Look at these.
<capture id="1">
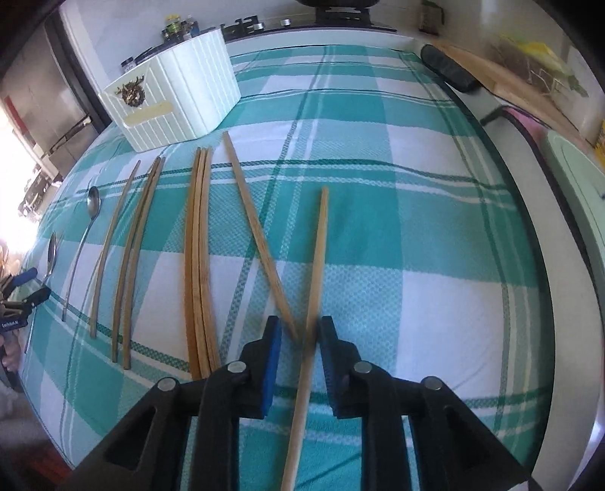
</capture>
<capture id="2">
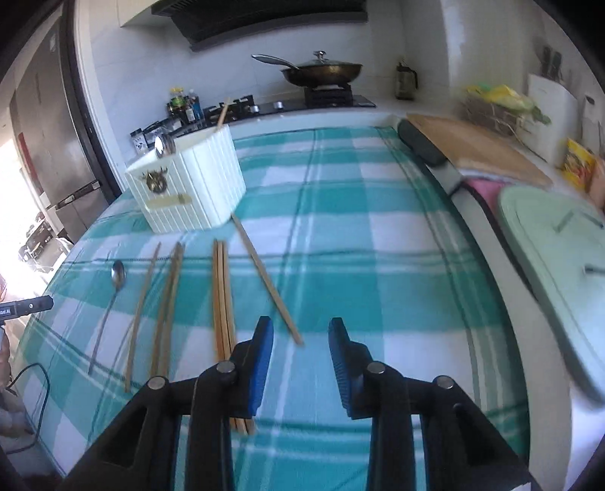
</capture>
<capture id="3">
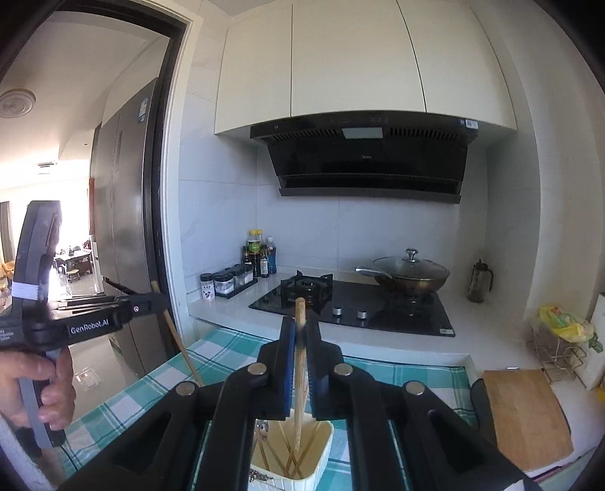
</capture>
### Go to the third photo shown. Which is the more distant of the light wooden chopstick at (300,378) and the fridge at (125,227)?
the fridge

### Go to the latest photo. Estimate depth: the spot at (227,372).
21.1 inches

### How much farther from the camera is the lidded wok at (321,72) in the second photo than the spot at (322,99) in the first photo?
14.9 inches

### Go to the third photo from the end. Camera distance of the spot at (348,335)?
5.0 inches

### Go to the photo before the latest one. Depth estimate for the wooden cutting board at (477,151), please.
10.0 inches

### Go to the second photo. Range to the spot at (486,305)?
6.8 inches

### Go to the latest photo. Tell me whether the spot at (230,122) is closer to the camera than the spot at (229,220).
yes

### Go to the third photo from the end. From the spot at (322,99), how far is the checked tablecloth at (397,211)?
7.9 inches

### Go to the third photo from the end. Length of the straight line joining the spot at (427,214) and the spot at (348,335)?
4.2 inches

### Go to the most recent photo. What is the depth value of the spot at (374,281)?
46.0 inches

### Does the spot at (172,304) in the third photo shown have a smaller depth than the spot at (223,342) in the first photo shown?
no

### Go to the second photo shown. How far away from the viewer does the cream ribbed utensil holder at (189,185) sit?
11.0 inches

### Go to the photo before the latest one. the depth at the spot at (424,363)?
6.2 inches

